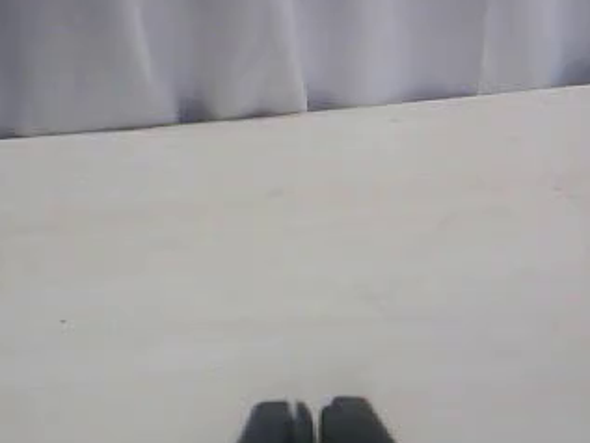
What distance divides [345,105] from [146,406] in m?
0.342

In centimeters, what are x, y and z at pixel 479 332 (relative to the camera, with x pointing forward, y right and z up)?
(43.3, 8.8, -5.3)

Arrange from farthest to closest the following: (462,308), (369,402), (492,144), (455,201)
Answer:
(492,144) → (455,201) → (462,308) → (369,402)

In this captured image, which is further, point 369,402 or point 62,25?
point 62,25

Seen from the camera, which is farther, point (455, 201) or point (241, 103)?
point (241, 103)

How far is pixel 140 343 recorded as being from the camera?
17.51 inches

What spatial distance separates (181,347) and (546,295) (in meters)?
0.183

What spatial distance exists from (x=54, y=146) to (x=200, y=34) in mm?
129

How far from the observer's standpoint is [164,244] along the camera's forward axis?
1.725 feet

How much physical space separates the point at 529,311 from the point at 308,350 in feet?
0.363

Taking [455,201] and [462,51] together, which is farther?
[462,51]

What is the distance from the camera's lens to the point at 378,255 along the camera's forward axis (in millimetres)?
497

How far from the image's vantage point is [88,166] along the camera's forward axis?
2.035 ft

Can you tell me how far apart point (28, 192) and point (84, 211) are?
5.1 cm

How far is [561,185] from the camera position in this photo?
1.815 feet

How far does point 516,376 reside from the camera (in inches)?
15.88

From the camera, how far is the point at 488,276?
1.555 feet

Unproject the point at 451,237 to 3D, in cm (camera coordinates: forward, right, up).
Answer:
(50.9, 8.7, -0.9)

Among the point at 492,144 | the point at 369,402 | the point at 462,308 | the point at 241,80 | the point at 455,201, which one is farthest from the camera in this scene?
the point at 241,80

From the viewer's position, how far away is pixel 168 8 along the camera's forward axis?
0.648 m

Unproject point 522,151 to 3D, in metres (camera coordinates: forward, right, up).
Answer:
(0.596, 0.148, 0.045)

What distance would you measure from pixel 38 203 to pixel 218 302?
173mm

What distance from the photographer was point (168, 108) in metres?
0.678
